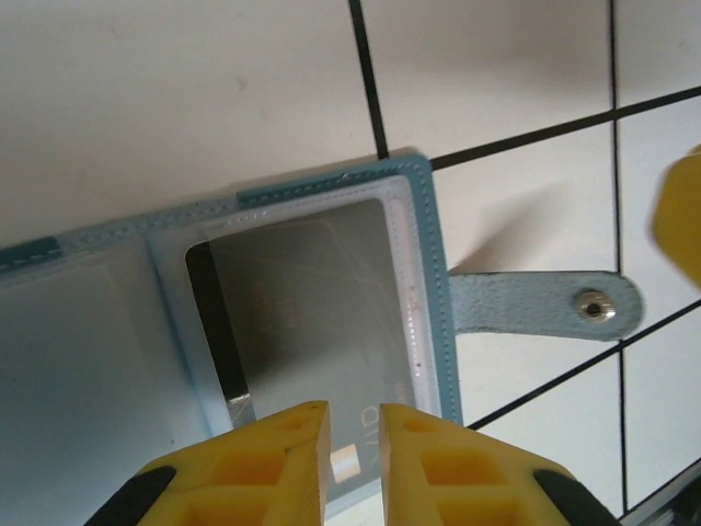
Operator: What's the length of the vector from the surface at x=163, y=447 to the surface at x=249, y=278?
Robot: 4.6 cm
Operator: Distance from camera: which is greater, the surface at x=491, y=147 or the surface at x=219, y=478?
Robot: The surface at x=491, y=147
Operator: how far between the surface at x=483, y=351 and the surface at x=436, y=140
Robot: 7.8 cm
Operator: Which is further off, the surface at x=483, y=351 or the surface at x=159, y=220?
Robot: The surface at x=483, y=351
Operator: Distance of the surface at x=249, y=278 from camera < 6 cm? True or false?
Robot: False
